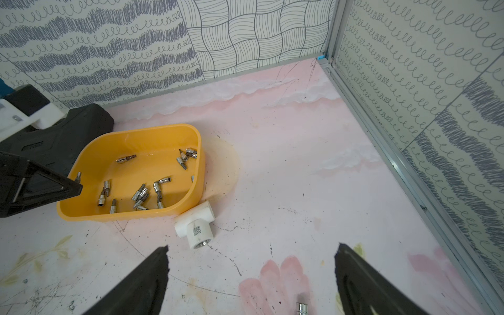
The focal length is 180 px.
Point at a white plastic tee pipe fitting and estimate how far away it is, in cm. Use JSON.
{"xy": [193, 221], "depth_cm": 28.3}
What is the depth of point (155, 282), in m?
0.084
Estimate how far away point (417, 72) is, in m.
0.318
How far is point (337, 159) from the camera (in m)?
0.347
